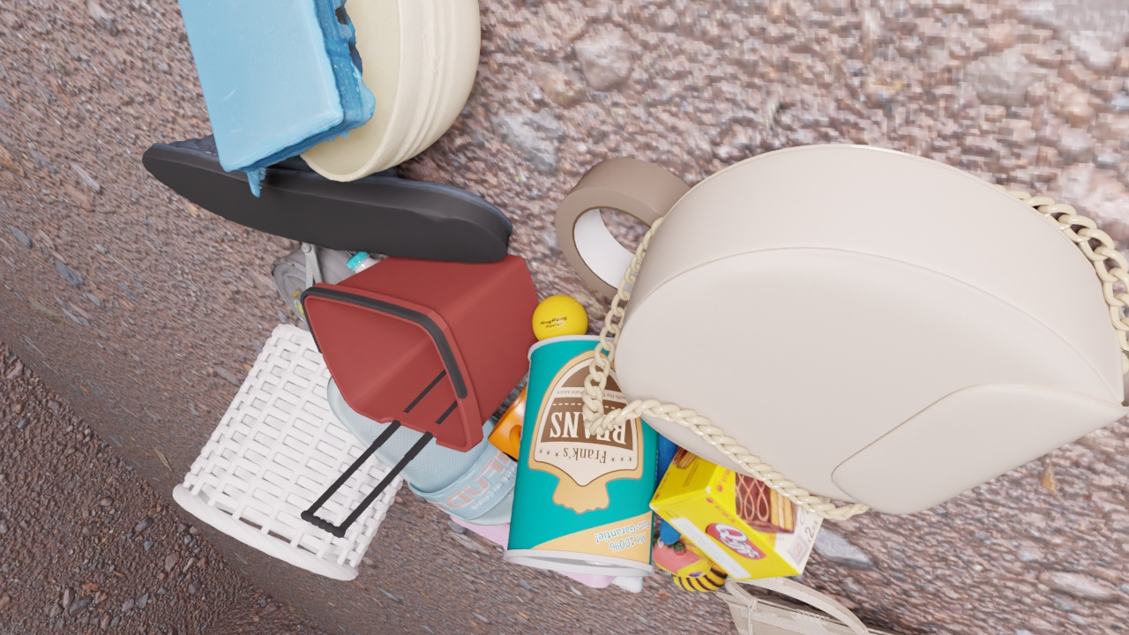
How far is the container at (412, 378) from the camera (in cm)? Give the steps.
Edges: (482, 263), (482, 525)
Physical span: about 18.5 cm
Apparent span = 525 - 263 = 262 px
Focal length: about 810 px
Depth = focal length * physical span / apparent span = 810 * 18.5 / 262 = 57.2 cm
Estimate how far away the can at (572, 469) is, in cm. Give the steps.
Edges: (595, 336), (571, 570)
Physical span: about 16.2 cm
Apparent span = sqrt((595 - 571)^2 + (570 - 336)^2) = 235 px
Depth = focal length * physical span / apparent span = 810 * 16.2 / 235 = 55.8 cm
